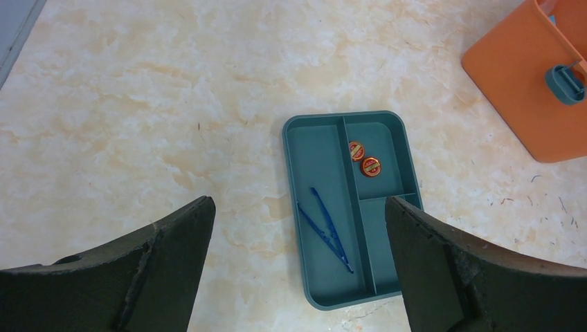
(1) Where along the depth axis is the teal tray at pixel (315, 159), counting from the camera?
Solution: ~37.0 cm
(2) Please estimate how far pixel (550, 214) lies from the teal tray at pixel (315, 159).
Solution: ~35.0 cm
(3) Between pixel (393, 145) and pixel (372, 223), what's the distance?
Solution: ~10.8 cm
(4) Checking: how far is pixel (265, 296) from my camera right now?
Solution: ~32.2 cm
